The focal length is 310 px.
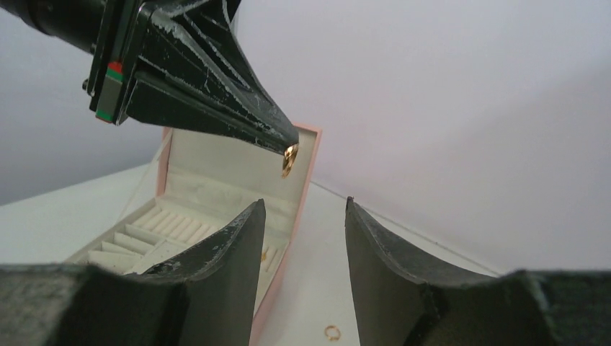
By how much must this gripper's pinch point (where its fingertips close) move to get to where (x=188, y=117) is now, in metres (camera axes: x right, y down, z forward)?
(-0.056, -0.044, 0.000)

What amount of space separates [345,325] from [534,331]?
46.0 cm

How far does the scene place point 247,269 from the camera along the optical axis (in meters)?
0.102

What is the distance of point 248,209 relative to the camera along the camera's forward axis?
0.133 m

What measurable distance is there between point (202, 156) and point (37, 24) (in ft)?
1.048

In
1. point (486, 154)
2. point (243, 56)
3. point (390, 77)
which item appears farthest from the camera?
point (390, 77)

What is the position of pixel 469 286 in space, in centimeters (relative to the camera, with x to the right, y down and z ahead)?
(2.1, 1.5, 4.1)

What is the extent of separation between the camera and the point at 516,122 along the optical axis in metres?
0.538

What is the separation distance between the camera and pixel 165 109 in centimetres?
14.7

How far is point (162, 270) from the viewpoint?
0.071 meters

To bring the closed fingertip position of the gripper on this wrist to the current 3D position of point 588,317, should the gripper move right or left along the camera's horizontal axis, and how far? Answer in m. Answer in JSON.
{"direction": "right", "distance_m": 0.029}

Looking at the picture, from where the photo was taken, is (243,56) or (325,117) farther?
(325,117)

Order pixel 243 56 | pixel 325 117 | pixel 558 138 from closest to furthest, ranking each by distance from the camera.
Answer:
1. pixel 243 56
2. pixel 558 138
3. pixel 325 117

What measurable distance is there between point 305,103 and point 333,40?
15.8 cm

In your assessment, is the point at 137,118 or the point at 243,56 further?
the point at 243,56

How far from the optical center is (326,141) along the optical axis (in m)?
0.755

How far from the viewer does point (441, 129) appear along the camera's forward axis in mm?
607

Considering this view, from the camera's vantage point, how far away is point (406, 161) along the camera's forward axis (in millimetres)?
663

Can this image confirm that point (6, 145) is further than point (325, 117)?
No

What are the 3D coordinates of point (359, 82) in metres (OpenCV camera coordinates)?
(0.111, -0.195, 0.669)

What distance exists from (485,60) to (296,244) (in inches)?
18.42

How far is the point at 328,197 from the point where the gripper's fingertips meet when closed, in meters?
0.603

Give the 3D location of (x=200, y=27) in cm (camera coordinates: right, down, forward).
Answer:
(-5.8, -7.8, 16.6)

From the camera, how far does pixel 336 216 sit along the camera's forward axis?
684mm

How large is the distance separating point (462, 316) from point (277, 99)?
78.8 centimetres

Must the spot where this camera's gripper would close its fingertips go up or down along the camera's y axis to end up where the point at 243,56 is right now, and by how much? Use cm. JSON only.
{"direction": "up", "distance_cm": 8.3}

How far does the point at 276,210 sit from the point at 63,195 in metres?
0.413
